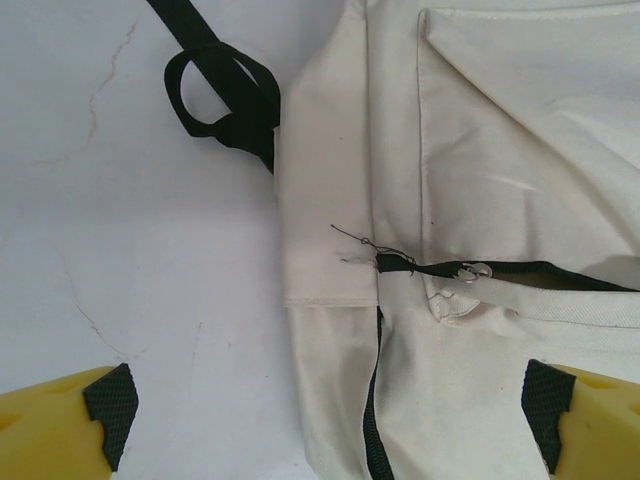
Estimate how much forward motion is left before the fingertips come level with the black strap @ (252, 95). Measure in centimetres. 20.8 cm
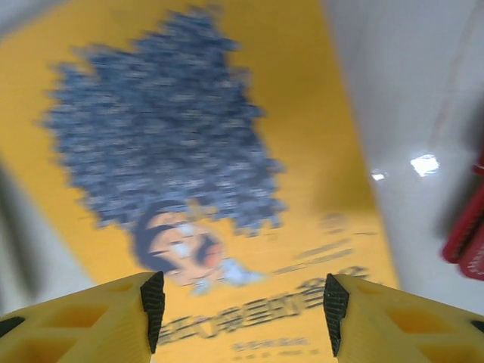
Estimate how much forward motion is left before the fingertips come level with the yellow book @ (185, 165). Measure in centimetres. 3.7 cm
